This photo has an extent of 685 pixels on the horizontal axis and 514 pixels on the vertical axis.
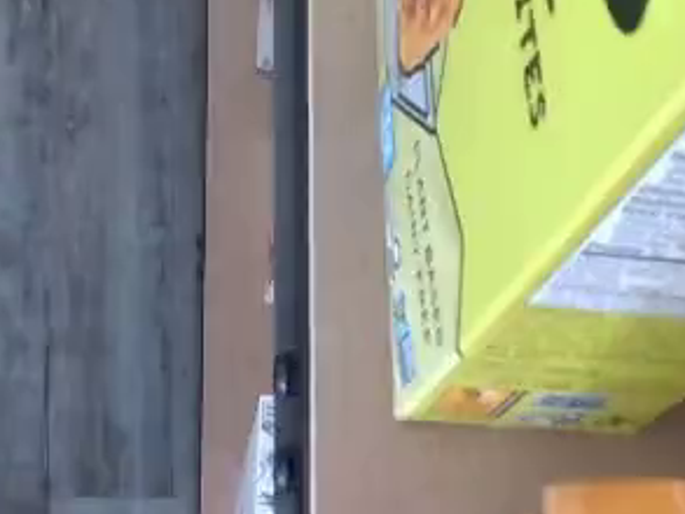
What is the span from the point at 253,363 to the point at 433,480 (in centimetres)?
66.6

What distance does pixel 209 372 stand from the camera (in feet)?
3.042

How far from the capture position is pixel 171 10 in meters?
1.111

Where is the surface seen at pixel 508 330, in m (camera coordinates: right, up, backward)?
(0.025, -0.011, -0.215)

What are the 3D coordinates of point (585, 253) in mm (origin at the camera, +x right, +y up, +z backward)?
(32, 1, -187)

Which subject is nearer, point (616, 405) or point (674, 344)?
point (674, 344)

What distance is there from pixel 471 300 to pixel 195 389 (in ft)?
2.601

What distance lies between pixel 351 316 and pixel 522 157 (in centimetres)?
8.8

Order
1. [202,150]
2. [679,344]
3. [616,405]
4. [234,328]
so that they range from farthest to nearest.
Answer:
[202,150]
[234,328]
[616,405]
[679,344]

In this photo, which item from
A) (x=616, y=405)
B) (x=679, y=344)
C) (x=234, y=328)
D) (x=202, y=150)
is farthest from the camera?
(x=202, y=150)

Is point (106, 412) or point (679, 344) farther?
point (106, 412)

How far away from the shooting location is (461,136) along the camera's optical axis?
22.5cm

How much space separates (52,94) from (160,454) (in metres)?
0.287

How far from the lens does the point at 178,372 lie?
1.002 m

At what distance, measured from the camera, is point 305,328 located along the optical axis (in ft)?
0.938

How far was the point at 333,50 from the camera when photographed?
301 millimetres

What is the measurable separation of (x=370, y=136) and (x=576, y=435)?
0.244ft

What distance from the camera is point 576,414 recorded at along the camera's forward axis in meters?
0.260

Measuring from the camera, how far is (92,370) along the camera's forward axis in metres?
0.996

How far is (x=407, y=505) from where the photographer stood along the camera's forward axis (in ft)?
0.869

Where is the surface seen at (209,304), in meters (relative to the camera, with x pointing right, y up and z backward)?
(-0.089, -0.032, -0.945)

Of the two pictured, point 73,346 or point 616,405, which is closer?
point 616,405

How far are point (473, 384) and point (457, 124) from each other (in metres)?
0.046
